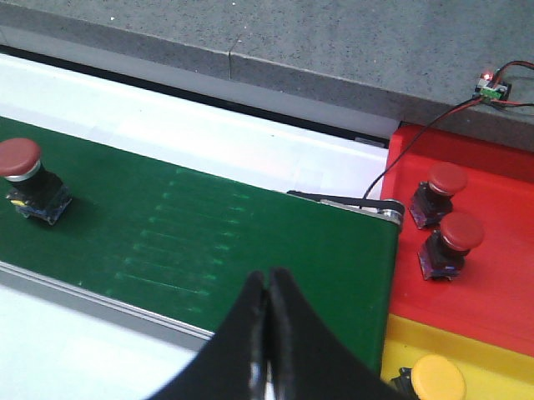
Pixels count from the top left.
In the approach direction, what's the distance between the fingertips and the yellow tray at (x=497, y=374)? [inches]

7.4 in

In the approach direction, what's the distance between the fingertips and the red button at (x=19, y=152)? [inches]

8.7 in

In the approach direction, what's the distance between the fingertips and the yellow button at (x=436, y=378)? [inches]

5.1 in

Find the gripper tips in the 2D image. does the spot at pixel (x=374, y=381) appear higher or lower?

lower

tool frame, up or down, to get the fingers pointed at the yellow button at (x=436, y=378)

down

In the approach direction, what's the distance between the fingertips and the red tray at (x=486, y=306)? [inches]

9.5 in

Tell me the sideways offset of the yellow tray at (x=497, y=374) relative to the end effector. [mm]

200 mm right

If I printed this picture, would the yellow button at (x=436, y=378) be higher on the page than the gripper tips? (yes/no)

no

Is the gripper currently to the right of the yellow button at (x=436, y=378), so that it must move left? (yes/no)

no

